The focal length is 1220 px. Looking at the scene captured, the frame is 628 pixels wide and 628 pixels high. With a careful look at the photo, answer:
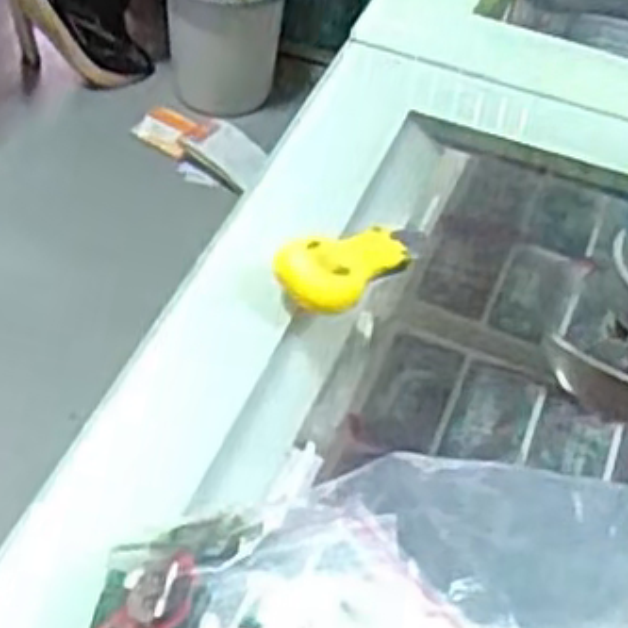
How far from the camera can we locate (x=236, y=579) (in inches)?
13.94

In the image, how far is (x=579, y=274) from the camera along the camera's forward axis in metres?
0.737

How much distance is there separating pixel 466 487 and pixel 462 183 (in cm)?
42.2

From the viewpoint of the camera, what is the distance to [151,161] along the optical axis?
205.8 cm

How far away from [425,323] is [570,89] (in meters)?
0.163

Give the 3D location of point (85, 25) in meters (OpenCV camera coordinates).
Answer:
(-0.371, -0.470, 1.982)

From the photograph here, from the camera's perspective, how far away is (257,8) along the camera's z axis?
1949mm

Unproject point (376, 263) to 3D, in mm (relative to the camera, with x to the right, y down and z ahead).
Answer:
(25, -21, 490)

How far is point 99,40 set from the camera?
2.013 metres

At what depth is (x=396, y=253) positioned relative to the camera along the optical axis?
1.655ft

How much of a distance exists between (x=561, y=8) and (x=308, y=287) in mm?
503

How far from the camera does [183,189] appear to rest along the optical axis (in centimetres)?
207.0

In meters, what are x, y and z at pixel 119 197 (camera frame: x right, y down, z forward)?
(-0.338, -0.205, 2.135)

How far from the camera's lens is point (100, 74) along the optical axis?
6.712 feet

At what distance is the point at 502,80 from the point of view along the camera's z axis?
61.9 centimetres
